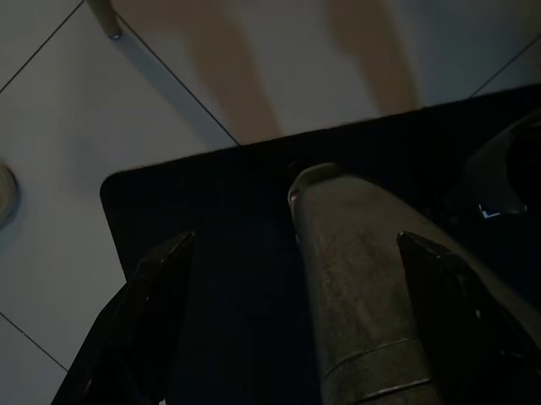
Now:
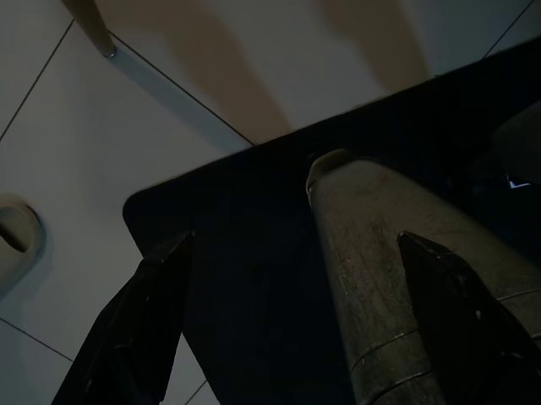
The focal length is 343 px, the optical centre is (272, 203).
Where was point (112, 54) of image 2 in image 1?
[116, 36]
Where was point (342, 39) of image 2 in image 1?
[339, 57]
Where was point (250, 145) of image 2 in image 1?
[235, 144]
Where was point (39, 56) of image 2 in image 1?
[46, 27]
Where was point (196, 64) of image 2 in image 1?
[196, 59]
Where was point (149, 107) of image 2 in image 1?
[143, 92]
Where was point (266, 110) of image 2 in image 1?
[256, 114]
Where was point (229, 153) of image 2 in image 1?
[214, 150]
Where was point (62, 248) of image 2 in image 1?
[33, 216]
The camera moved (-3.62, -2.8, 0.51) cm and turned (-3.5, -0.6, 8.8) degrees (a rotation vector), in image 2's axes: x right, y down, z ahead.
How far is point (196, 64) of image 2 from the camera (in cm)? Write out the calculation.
Same point in image 1: (196, 59)
Lens distortion: small
Corrected for the turn = (196, 59) rotated by (3.5, 0.6, -8.8) degrees = (174, 48)
Disparity in x = 174 - 196 = -22 px
Pixels from centre = 174 - 272 = -98 px
Depth = (focal length * move right - pixels from centre * move ahead) / disparity = (343 * (-3.62) - (-98) * 0.51) / (-22) = (-1241.66 - (-49.98)) / (-22) = -1191.68 / (-22) = 54.2 cm
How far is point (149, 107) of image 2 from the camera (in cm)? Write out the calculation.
Same point in image 1: (143, 92)
Lens distortion: small
Corrected for the turn = (143, 92) rotated by (3.5, 0.6, -8.8) degrees = (127, 90)
Disparity in x = 127 - 149 = -22 px
Pixels from centre = 127 - 272 = -145 px
Depth = (focal length * move right - pixels from centre * move ahead) / disparity = (343 * (-3.62) - (-145) * 0.51) / (-22) = (-1241.66 - (-73.95)) / (-22) = -1167.71 / (-22) = 53.1 cm
